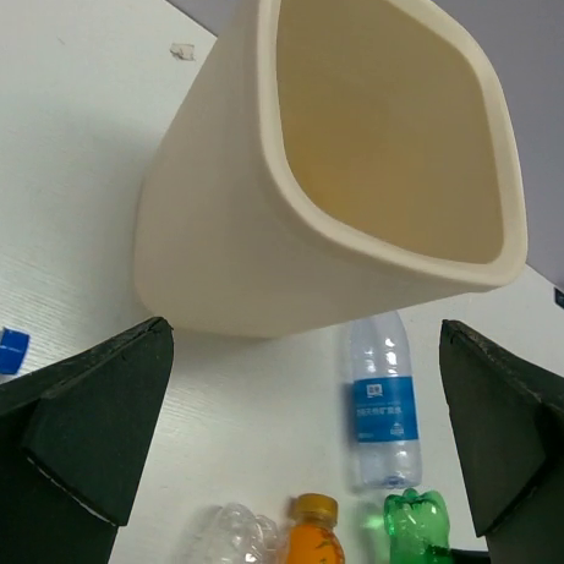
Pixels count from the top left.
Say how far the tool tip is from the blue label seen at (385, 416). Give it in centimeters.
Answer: 35.8 centimetres
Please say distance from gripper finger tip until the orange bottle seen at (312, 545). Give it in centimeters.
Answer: 32.3 centimetres
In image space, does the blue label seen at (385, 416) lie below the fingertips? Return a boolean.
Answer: true
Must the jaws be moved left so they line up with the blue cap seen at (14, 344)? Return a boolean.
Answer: true
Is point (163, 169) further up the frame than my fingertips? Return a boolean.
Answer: true
